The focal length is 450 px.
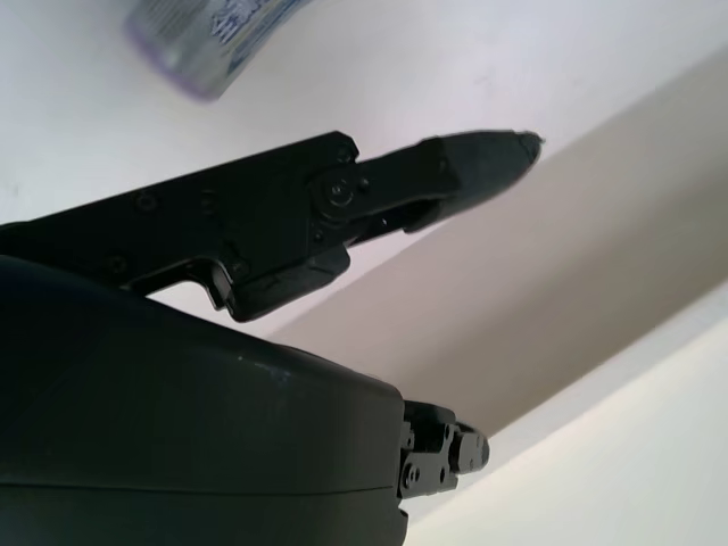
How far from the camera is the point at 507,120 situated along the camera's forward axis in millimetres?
445

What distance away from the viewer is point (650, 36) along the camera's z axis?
1.466 feet

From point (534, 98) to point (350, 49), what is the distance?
229mm

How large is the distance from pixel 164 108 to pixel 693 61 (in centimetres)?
60.2

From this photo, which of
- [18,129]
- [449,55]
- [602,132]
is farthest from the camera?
[602,132]

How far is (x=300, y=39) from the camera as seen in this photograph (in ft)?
0.875

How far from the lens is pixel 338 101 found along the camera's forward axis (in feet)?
1.049

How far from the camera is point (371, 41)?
0.291 metres

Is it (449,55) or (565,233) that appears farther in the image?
(565,233)

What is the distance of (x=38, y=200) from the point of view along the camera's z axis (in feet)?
0.867

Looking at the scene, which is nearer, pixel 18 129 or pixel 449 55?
pixel 18 129

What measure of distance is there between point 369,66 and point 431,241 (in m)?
0.291

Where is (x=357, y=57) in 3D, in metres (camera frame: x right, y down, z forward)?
(-0.010, -0.144, 0.296)

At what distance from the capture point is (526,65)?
1.275ft

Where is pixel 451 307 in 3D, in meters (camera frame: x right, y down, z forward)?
(0.100, 0.043, 0.576)

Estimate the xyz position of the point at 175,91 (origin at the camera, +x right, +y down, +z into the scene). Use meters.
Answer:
(-0.115, -0.106, 0.258)

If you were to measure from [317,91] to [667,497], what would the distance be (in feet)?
2.250

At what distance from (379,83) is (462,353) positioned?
1.211 ft

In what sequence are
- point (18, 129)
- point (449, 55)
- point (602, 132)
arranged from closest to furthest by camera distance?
1. point (18, 129)
2. point (449, 55)
3. point (602, 132)

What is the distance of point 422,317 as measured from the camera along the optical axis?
1.894ft

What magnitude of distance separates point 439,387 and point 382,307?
0.422ft

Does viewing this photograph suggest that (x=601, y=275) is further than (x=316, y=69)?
Yes

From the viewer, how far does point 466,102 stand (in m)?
0.391
